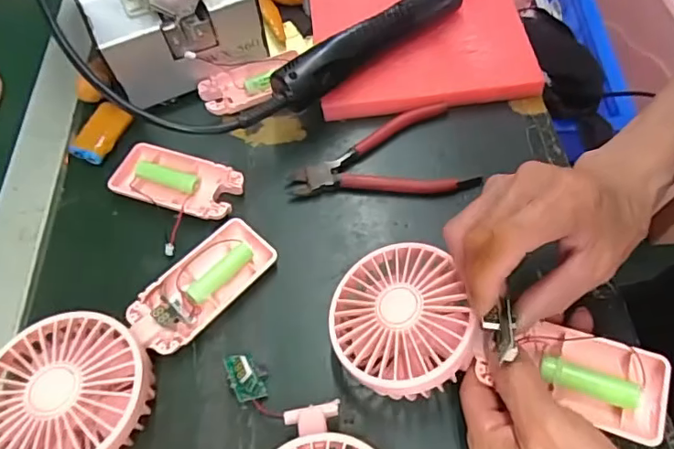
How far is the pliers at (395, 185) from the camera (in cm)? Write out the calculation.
Edges: (289, 188), (482, 177)
Actual size parallel to the image plane ≈ 15.8 cm
Apparent size = sqrt((482 - 289)^2 + (188 - 177)^2) = 193 px
Focal length ≈ 530 px
Depth = focal length * actual size / apparent size = 530 * 15.8 / 193 = 43.4 cm
